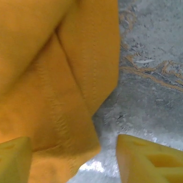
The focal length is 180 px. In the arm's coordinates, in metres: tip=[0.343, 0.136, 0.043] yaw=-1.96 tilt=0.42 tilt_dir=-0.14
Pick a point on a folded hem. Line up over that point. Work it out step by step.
Folded hem: pixel (81, 103)
Spot straight below the gripper: (77, 133)
Offset right in the image ≈ 0.003 m
Offset up in the image ≈ 0.017 m
Image right, in the arm's axes = (cos(yaw), sin(yaw)) = (cos(-1.96), sin(-1.96)) = (-0.379, -0.925)
Image up, in the arm's axes = (-sin(yaw), cos(yaw)) = (0.925, -0.379)
Move = offset right × image right + offset up × image up = 0.003 × (-0.379, -0.925) + 0.017 × (0.925, -0.379) = (0.015, -0.009) m
Target = tip + move = (0.343, 0.136) + (0.015, -0.009) = (0.358, 0.127) m
Distance to move = √(0.015² + (-0.009)²) = 0.017 m
Lined up to begin with (within 0.02 m)? 0.017 < 0.02, so yes
